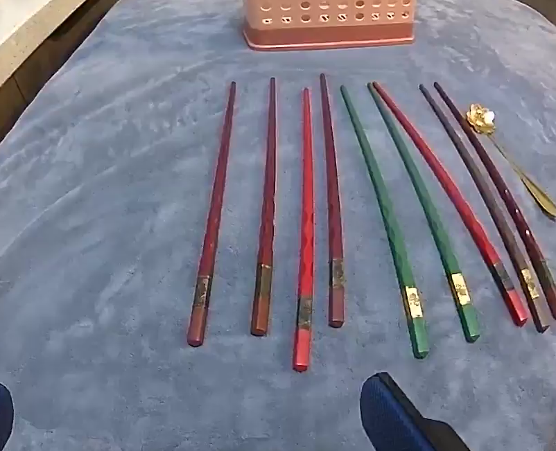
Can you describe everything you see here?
Several slender chopsticks in different colours are laid out roughly side by side on a blue-grey surface, each with a decorated band near its thicker end. A pinkish container with holes in its side stands at the back, and a golden utensil with a flower-shaped end lies off to the right. Dark gripper tips poke in along the bottom edge.

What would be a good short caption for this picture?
Colourful chopsticks laid out on a blue-grey surface

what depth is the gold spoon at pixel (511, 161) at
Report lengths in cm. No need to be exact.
~30 cm.

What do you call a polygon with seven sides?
A heptagon

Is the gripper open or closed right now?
It looks open, with its two dark tips well apart at the bottom of the view.

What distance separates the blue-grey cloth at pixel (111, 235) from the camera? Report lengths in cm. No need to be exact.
~26 cm.

